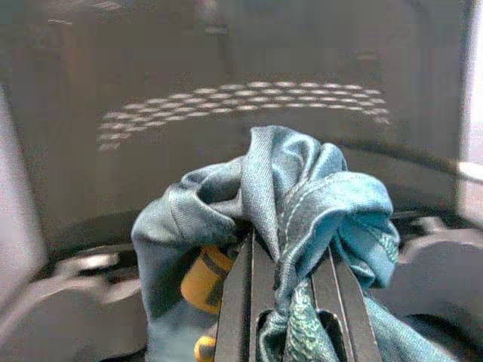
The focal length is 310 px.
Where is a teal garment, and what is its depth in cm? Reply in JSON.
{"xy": [292, 186], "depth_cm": 9.1}
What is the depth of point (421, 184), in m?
0.304
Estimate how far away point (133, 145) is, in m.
0.264
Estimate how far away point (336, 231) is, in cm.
8.2
